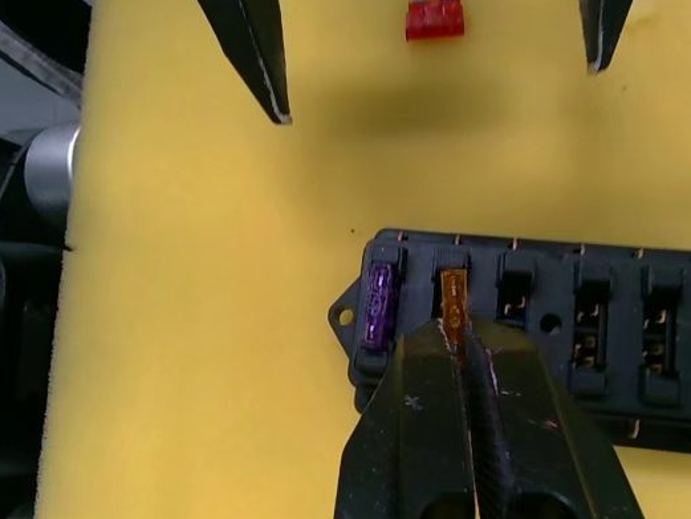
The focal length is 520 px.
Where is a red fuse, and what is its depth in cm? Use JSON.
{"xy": [434, 15], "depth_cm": 15.5}
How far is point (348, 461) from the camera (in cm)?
6.3
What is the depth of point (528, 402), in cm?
6.8
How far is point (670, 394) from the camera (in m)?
0.108
